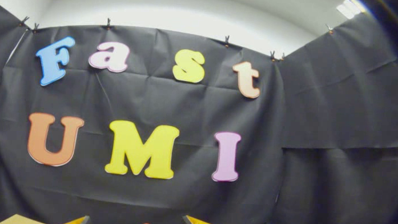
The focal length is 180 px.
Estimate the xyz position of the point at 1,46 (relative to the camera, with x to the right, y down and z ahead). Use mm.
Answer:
(-1190, -614, 582)

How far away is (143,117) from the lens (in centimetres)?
93.1

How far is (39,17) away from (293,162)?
227.1cm

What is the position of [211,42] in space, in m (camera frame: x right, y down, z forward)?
(0.118, -0.553, 1.205)

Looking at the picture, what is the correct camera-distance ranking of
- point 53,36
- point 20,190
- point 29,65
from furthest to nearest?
point 53,36, point 29,65, point 20,190

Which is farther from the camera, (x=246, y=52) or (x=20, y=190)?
(x=246, y=52)

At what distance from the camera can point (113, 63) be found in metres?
0.95

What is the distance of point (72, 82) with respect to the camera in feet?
2.81

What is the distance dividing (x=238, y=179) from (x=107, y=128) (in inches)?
32.11

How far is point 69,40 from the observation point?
35.35 inches

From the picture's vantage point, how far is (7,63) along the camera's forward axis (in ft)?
2.16

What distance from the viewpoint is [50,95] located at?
0.80m

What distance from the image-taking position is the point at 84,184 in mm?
727

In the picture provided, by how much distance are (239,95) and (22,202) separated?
1.50 meters

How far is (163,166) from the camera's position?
0.90 meters

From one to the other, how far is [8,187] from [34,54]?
1027mm

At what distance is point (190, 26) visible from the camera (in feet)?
3.95

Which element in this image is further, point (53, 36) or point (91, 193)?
point (53, 36)

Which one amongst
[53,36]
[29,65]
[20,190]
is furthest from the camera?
[53,36]

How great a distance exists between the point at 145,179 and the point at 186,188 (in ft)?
0.75

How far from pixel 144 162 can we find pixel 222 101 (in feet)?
1.97

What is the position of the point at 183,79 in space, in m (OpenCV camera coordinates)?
(-0.078, -0.215, 1.062)

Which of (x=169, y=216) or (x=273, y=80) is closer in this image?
(x=169, y=216)
